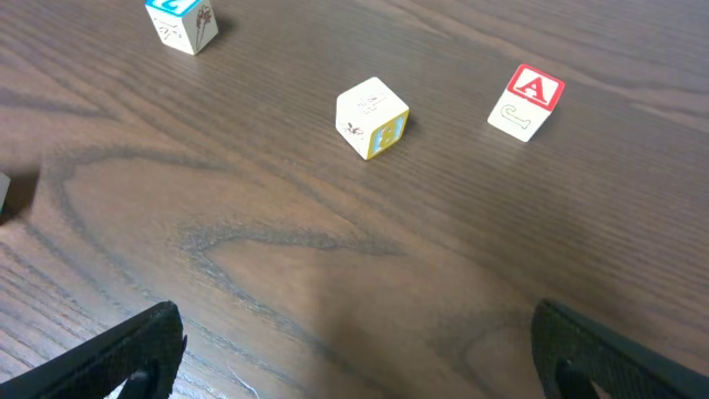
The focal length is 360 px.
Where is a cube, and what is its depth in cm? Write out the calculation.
Location: (372, 111)
Edges: (347, 91), (394, 142)
Apparent size = √((394 − 347)² + (142 − 91)²) = 69 px
Physical size ≈ 4.2 cm
Depth = focal length × physical size / apparent size = 360 × 4.2 / 69 = 21.9 cm
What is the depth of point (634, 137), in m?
0.244
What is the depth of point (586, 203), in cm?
21.7
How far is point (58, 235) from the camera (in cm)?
18.8
